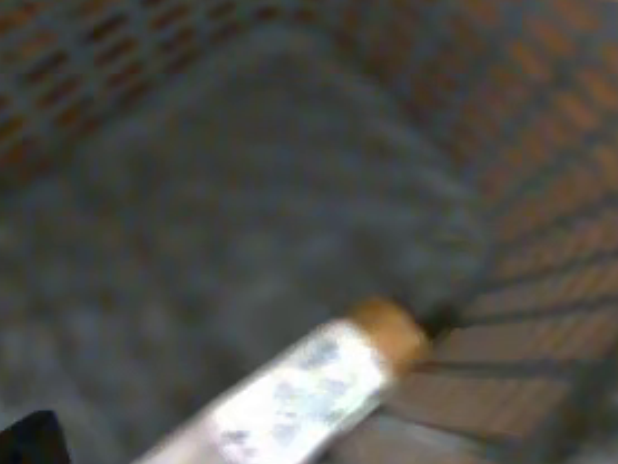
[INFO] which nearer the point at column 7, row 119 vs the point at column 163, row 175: The point at column 7, row 119.
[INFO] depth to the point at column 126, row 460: 40.9 centimetres.
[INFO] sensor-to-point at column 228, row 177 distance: 45.9 centimetres.
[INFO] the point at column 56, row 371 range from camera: 41.8 centimetres.
